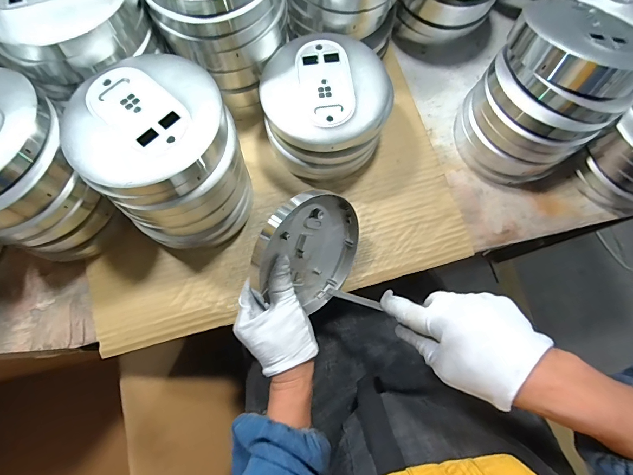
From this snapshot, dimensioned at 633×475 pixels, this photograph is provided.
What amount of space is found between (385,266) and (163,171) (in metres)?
0.268

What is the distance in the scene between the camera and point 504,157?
42.5cm

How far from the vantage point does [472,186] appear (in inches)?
18.02

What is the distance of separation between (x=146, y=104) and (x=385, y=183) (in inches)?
11.04

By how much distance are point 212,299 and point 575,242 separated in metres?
1.181

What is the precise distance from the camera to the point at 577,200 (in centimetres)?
45.5

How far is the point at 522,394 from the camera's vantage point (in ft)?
0.879

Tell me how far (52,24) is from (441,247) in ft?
1.465

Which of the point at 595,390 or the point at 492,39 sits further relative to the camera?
the point at 492,39

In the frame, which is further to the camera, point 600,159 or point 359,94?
point 600,159

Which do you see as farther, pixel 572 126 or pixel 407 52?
pixel 407 52

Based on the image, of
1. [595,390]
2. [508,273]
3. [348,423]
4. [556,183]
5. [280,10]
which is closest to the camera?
[595,390]

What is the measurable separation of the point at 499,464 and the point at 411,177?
304mm

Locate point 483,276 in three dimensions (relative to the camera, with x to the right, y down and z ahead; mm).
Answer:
(539, 125, 1174)

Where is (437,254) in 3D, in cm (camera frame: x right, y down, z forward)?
(14.5, 2.0, 43.7)

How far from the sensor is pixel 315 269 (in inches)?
15.73

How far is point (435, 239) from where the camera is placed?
0.433 m

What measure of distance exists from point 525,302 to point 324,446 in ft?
3.510

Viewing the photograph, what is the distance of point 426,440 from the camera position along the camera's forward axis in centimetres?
35.7

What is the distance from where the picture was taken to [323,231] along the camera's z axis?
377mm

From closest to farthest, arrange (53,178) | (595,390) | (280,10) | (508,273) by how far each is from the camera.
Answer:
(595,390) < (53,178) < (280,10) < (508,273)

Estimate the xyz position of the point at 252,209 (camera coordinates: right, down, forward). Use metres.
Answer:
(-0.079, -0.034, 0.434)

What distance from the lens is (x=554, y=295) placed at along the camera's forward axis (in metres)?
1.141
